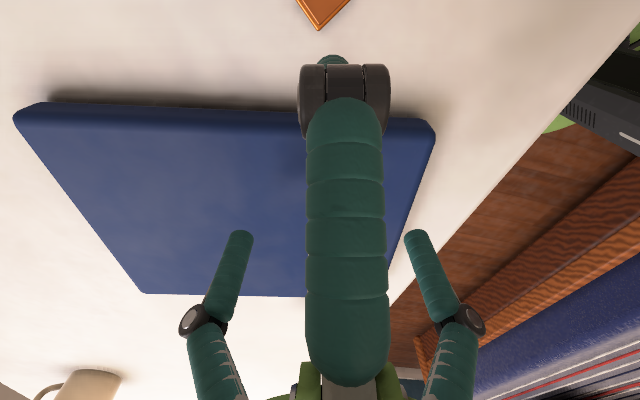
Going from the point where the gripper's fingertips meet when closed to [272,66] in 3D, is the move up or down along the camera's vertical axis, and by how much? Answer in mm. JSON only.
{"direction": "up", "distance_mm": 80}

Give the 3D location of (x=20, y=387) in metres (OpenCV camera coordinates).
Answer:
(-0.680, 0.426, 0.581)

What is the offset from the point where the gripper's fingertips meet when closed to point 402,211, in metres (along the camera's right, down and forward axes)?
(0.058, 0.010, 0.064)

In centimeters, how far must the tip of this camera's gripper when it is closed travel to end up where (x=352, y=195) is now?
9.2

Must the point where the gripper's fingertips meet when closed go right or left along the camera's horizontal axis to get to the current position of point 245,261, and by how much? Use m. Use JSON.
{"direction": "left", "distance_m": 0.044}

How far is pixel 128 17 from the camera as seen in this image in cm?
14.0

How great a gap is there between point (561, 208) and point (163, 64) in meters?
1.653

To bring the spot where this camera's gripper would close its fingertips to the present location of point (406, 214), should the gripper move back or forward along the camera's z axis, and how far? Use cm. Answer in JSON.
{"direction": "forward", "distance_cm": 6.8}

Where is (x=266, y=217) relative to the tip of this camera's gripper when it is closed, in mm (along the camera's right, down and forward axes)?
(-46, 15, 68)

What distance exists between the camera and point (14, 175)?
0.680 feet

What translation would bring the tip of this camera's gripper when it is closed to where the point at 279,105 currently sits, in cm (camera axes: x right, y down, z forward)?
(-3.2, -6.2, 4.0)

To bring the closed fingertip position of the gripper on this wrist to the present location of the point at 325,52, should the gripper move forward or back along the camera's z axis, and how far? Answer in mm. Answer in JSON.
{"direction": "forward", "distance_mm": 20}

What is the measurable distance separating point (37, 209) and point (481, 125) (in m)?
0.378

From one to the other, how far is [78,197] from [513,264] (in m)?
1.717

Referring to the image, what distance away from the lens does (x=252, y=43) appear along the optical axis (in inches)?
5.83

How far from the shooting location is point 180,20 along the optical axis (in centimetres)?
14.1

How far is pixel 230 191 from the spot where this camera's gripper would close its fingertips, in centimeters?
8.6

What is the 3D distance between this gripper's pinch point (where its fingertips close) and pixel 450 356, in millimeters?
81

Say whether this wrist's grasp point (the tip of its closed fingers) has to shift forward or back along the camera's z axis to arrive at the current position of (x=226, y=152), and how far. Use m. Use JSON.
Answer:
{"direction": "forward", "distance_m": 0.031}

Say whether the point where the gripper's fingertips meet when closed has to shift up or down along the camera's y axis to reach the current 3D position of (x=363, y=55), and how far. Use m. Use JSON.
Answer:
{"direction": "up", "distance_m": 0.084}
